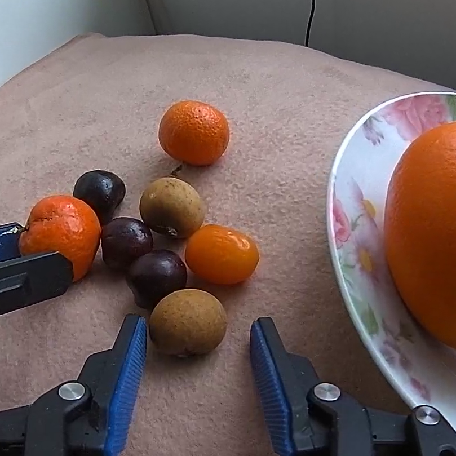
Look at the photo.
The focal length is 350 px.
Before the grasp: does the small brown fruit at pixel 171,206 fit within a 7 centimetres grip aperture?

Yes.

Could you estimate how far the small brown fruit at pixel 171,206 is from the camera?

About 14.8 centimetres.

